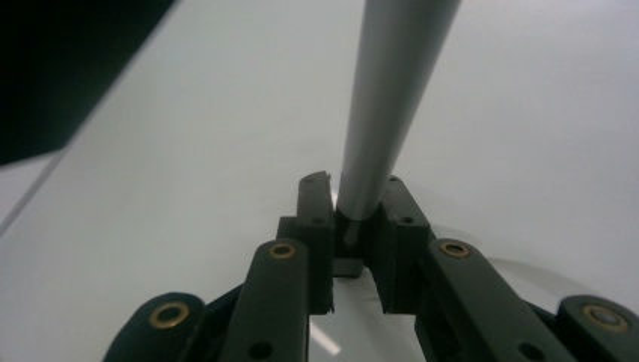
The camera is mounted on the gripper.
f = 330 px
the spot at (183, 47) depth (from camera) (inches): 8.8
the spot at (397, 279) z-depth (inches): 3.1
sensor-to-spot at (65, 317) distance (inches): 6.5
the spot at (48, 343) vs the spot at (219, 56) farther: spot at (219, 56)
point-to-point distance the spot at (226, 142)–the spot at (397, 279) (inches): 4.9
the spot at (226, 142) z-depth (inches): 6.9
